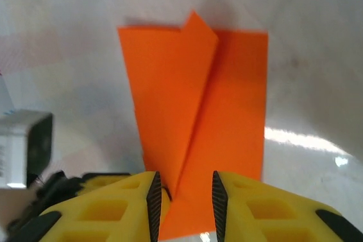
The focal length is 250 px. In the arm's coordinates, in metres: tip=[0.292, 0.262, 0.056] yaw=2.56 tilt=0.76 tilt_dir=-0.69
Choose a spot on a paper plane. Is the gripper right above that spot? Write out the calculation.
Paper plane: pixel (199, 94)
Spot straight below the gripper: (248, 135)
Error right in the image ≈ -0.028 m
Error up in the image ≈ 0.014 m
Image right, in the arm's axes = (cos(yaw), sin(yaw)) = (cos(2.56), sin(2.56)) = (-0.836, 0.549)
Image up, in the arm's axes = (-sin(yaw), cos(yaw)) = (-0.549, -0.836)
Move = error right × image right + error up × image up = -0.028 × (-0.836, 0.549) + 0.014 × (-0.549, -0.836) = (0.016, -0.027) m
New position = tip + move = (0.292, 0.262) + (0.016, -0.027) = (0.308, 0.235) m
Length of the move = √(0.016² + (-0.027)²) = 0.031 m
Lined up (within 0.02 m)? 0.031 ≥ 0.02, so no
